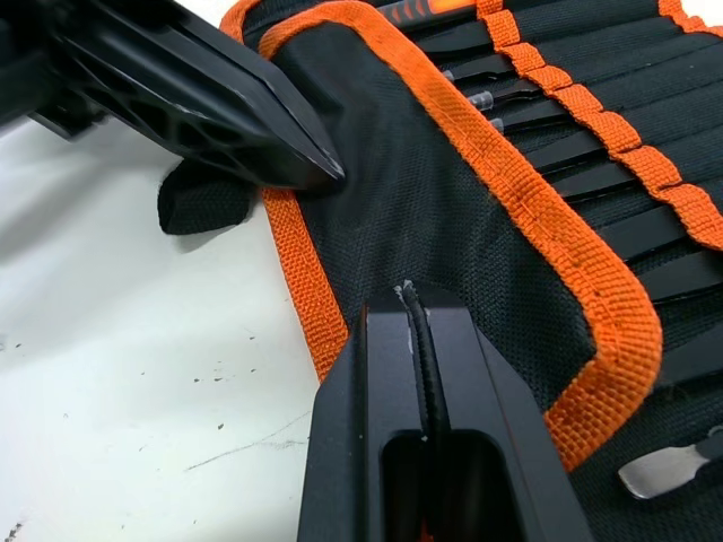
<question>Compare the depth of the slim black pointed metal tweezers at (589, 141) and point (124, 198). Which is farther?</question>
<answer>point (124, 198)</answer>
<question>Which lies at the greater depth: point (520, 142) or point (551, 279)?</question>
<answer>point (520, 142)</answer>
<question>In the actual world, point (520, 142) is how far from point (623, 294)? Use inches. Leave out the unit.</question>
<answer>2.1</answer>
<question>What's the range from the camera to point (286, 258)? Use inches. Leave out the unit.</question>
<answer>4.6</answer>
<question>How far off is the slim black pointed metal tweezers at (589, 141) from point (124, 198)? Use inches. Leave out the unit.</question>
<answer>5.4</answer>
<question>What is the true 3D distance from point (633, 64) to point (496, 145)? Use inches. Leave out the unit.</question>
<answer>2.3</answer>
